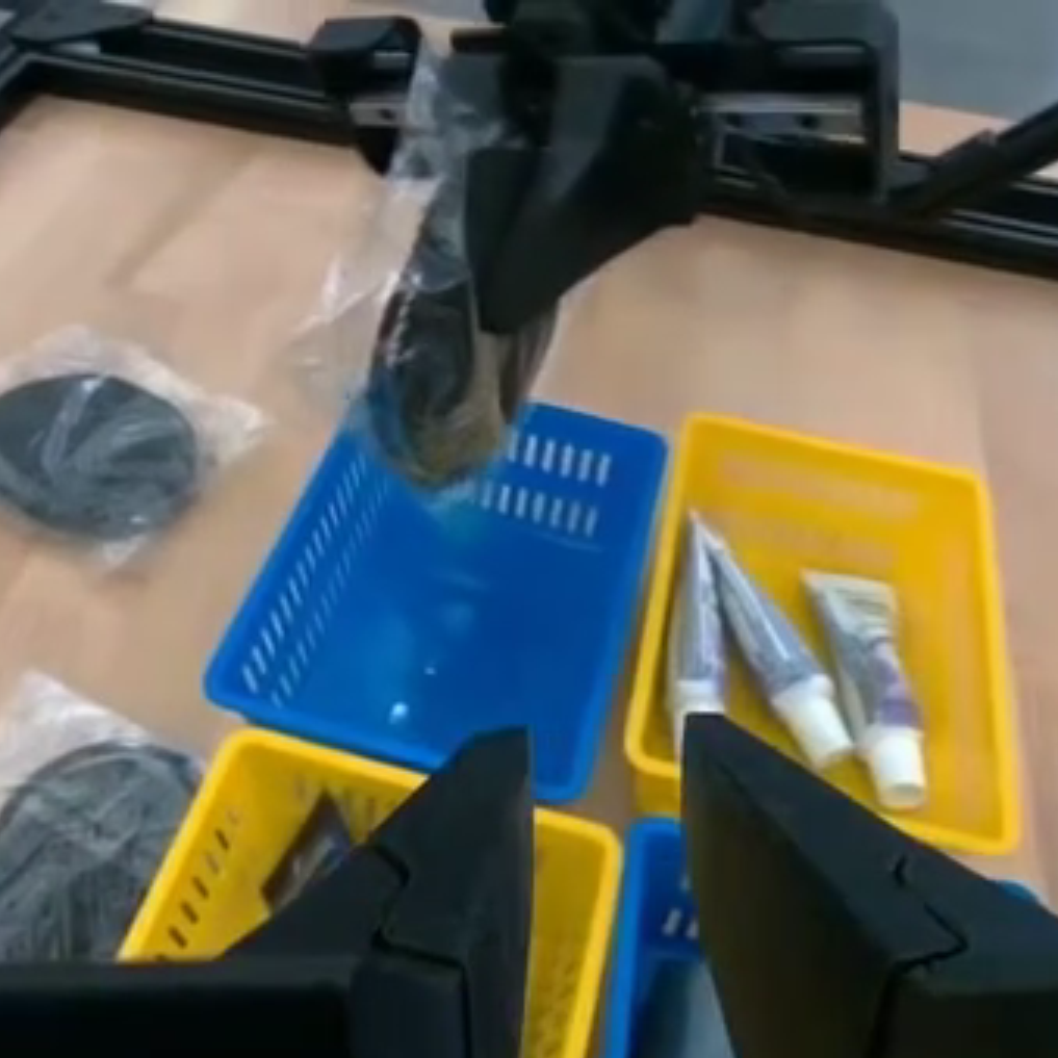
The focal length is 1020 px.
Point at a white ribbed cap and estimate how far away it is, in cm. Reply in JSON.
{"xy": [806, 713], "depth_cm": 34.0}
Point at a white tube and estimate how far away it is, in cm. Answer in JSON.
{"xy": [856, 607], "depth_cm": 37.5}
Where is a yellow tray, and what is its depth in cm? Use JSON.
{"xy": [822, 504], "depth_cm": 38.0}
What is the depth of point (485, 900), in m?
0.067
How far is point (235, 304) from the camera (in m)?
0.479
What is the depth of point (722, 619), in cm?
36.7
